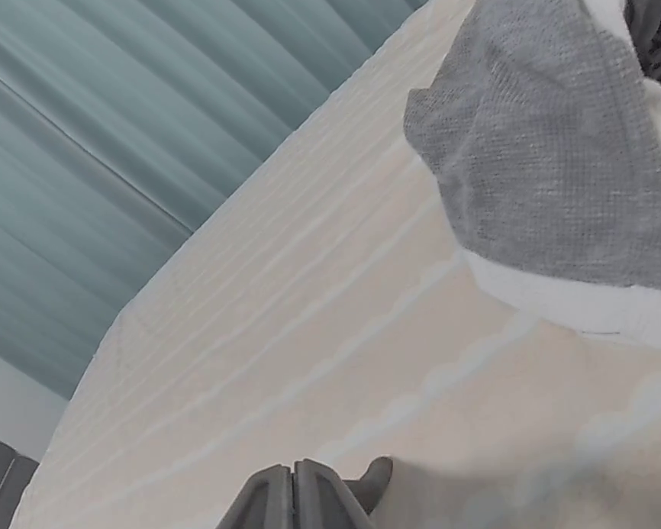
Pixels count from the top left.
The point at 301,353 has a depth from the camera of 0.336 m.
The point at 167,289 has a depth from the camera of 0.943 m.
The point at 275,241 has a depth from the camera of 0.565 m.
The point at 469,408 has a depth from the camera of 0.196 m.
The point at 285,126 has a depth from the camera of 1.387 m.
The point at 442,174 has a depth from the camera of 0.244 m.
